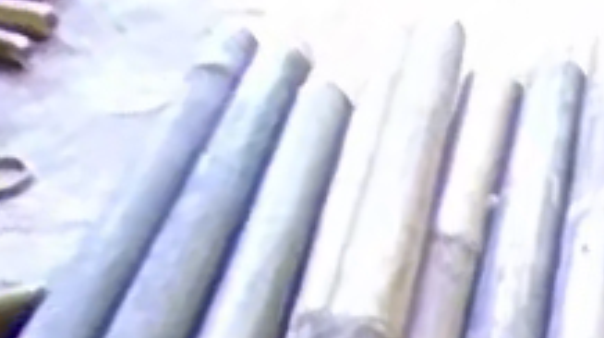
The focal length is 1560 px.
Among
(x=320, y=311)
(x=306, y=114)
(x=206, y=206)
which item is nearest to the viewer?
(x=320, y=311)

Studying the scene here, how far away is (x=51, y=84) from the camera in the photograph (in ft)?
4.667

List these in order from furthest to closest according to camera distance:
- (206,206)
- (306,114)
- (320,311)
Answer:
(306,114)
(206,206)
(320,311)

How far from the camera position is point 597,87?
4.248ft

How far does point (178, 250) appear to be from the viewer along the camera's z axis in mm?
1140

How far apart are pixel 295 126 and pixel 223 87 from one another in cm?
8.7

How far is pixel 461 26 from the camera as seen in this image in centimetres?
132.4

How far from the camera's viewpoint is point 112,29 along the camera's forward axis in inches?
57.71

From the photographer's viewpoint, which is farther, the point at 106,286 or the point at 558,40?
the point at 558,40

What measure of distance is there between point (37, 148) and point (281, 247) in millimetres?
308

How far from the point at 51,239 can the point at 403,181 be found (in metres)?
0.310

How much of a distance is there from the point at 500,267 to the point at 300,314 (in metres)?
0.153

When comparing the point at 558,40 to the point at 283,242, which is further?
the point at 558,40

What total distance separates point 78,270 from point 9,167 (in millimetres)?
207

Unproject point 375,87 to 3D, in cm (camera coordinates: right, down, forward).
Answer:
(6.1, -6.7, 128.8)

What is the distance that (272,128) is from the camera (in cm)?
127.8

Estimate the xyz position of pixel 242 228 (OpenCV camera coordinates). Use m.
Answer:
(-0.043, 0.043, 1.136)

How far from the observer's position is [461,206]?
1181mm

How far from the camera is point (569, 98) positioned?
4.239ft

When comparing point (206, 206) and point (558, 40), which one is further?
point (558, 40)

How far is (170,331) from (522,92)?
38.6 centimetres

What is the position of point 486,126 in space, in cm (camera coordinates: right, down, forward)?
(15.0, -3.5, 126.4)

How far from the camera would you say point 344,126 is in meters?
1.254
